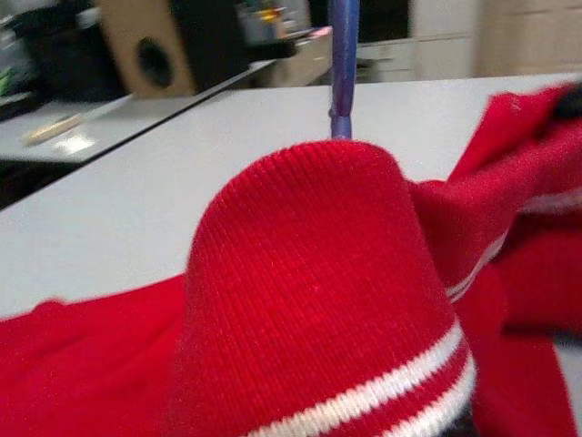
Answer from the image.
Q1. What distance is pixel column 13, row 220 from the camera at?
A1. around 19.3 inches

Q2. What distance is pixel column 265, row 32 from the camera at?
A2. around 44.7 inches

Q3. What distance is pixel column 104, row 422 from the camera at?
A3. around 7.8 inches

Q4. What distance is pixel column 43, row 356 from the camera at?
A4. around 9.6 inches

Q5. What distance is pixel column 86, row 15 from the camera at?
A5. around 36.1 inches

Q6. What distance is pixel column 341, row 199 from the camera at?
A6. around 2.1 inches

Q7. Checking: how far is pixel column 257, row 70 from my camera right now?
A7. around 40.5 inches

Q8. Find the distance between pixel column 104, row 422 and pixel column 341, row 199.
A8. around 8.3 inches

